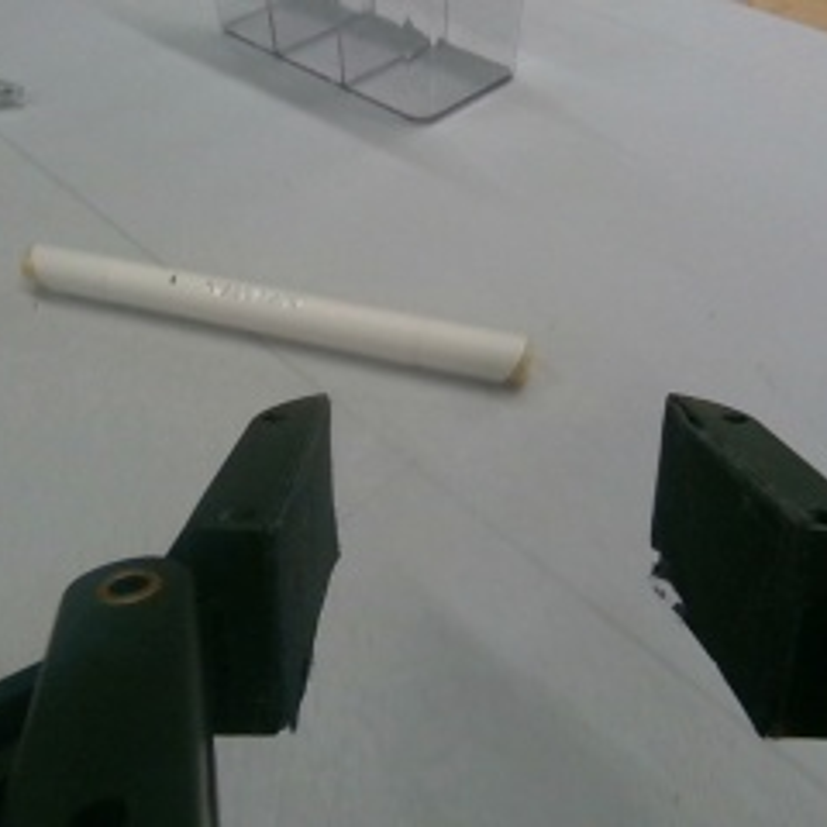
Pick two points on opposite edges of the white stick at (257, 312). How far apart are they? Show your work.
Physical span ≈ 14.5 cm
Opposite edges: (21, 267), (528, 364)
Apparent span = √((528 - 21)² + (364 - 267)²) = 516 px
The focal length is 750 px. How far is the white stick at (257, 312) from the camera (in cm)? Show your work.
Distance = focal length · physical span / apparent span = 750 · 14.5 / 516 = 21.1 cm
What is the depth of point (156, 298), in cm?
20.4
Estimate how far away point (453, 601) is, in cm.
15.6
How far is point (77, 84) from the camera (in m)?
0.300
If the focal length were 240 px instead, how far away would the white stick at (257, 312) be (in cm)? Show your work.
Distance = focal length · physical span / apparent span = 240 · 14.5 / 516 = 6.7 cm
